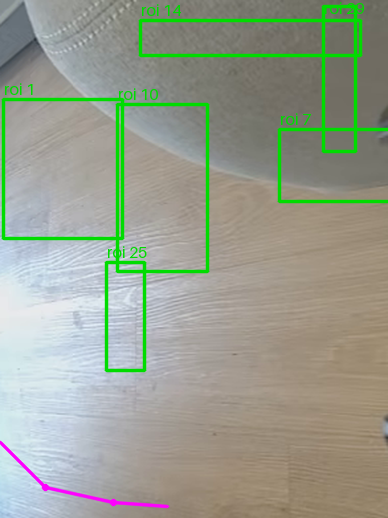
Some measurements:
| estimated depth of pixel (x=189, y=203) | 0.822 metres |
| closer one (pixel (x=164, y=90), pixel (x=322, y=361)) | Pixel (x=164, y=90) |
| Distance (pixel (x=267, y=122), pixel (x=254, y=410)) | 0.425 metres |
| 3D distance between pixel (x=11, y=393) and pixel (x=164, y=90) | 1.003 metres |
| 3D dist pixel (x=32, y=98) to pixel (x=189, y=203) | 0.557 metres |
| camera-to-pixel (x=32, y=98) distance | 1.250 metres |
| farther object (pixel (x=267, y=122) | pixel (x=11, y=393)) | Pixel (x=11, y=393) |
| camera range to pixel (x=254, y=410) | 0.691 metres |
